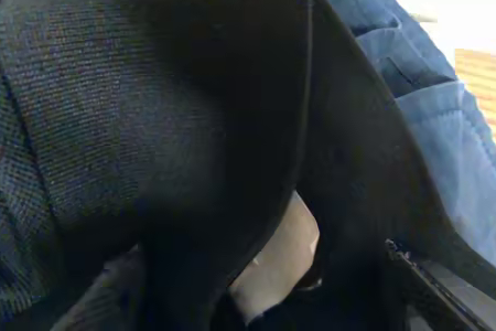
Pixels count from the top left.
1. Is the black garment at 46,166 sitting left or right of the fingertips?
The answer is left.
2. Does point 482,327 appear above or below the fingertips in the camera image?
Point 482,327 appears below the fingertips in the camera image.
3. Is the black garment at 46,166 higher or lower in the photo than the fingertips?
In the photo, the black garment at 46,166 appears higher than the fingertips.
